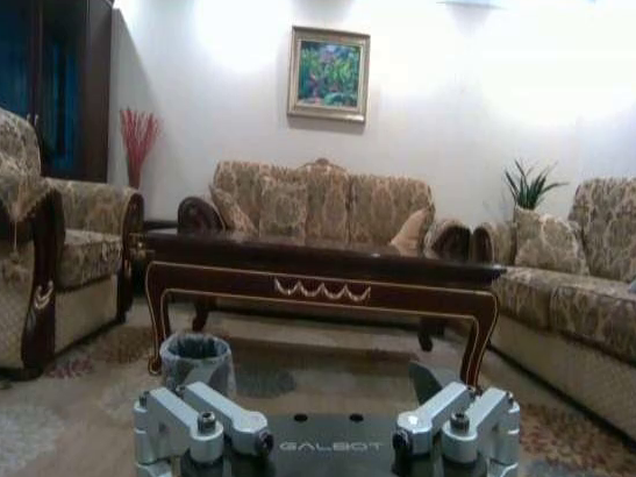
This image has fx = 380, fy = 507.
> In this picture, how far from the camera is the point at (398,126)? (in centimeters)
378.7
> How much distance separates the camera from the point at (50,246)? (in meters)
1.585
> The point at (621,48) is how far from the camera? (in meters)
3.427
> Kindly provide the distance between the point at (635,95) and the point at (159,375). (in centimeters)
395.0
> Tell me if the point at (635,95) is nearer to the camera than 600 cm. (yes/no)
yes
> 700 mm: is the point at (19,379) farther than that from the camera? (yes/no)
yes
